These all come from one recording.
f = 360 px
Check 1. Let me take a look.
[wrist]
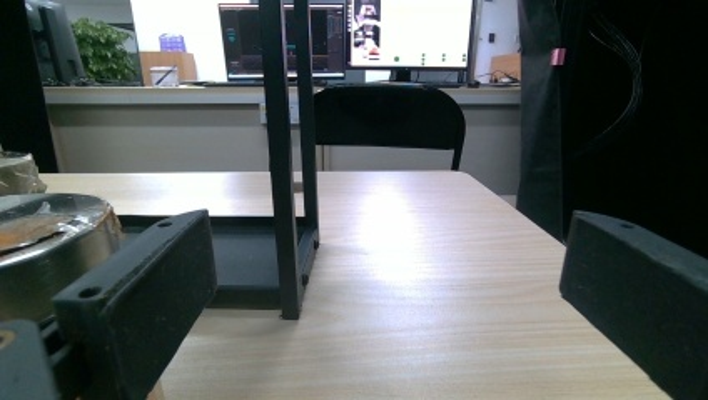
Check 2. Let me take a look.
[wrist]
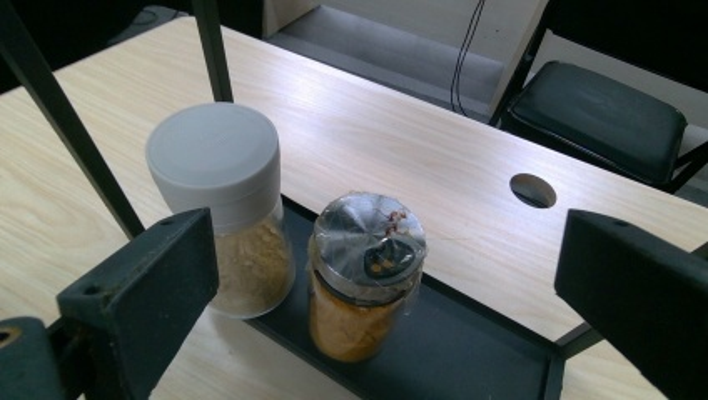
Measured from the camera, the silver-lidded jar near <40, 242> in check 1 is 3.0 inches away.
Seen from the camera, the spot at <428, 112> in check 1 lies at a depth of 38.4 inches.
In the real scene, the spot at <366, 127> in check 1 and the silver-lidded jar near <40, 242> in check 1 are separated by 38.6 inches, point to point.
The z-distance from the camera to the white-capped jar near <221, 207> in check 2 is 8.5 inches.
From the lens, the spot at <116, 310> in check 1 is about 2.1 inches away.
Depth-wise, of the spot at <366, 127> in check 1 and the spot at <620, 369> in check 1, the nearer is the spot at <620, 369> in check 1.
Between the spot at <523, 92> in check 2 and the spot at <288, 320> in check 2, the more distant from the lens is the spot at <523, 92> in check 2.
